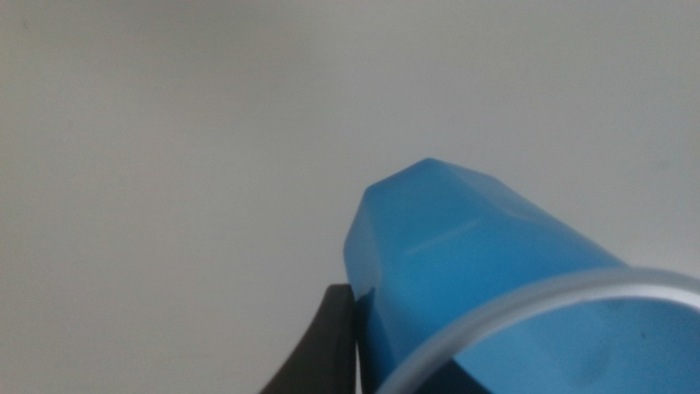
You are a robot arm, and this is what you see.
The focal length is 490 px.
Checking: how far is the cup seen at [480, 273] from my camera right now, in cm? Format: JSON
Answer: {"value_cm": 16.0}
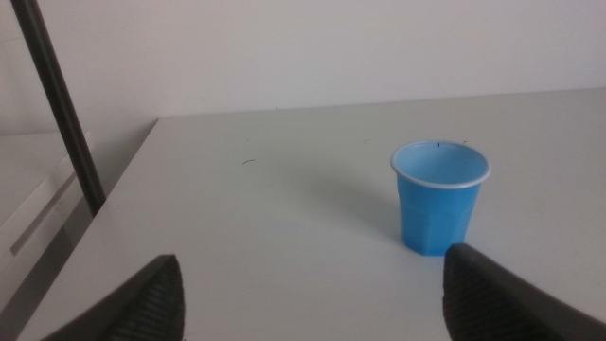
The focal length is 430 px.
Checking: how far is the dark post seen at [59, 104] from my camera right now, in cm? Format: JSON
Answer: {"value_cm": 42.5}
